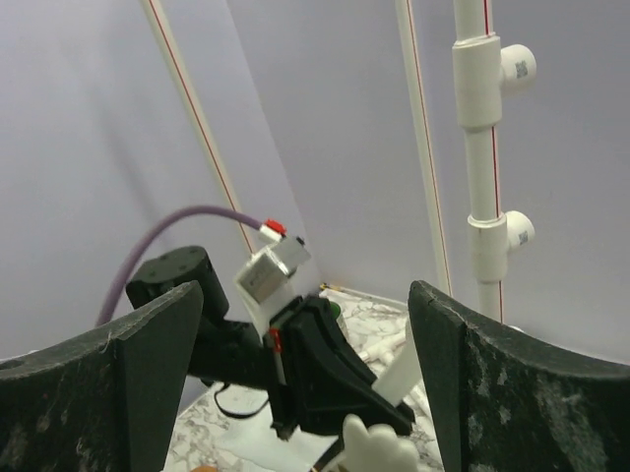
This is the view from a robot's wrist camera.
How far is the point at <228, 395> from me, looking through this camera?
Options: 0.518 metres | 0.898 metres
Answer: 0.898 metres
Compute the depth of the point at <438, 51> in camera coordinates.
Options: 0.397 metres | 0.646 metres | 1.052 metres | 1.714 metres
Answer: 0.646 metres
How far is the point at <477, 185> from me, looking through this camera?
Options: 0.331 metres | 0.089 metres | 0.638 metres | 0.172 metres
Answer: 0.331 metres
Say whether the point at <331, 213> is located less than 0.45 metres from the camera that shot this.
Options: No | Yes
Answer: No
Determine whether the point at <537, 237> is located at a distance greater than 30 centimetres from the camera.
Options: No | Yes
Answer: Yes
